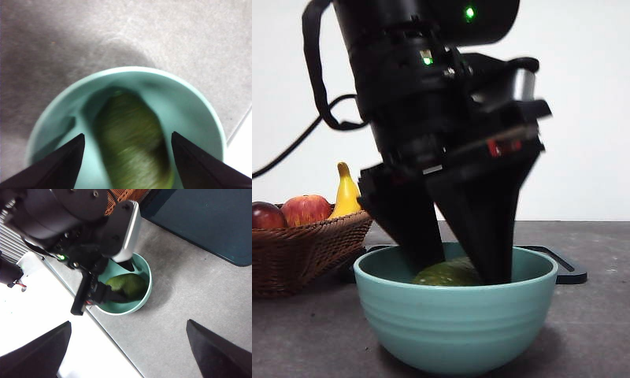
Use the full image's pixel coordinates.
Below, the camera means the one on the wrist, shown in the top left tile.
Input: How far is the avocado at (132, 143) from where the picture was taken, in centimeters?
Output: 11.0
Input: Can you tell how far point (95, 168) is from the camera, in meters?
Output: 0.160
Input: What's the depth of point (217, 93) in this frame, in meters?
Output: 0.173
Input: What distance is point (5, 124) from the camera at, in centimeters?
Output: 14.9
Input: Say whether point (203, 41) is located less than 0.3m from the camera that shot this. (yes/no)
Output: yes
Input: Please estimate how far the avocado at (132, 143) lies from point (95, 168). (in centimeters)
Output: 6.9
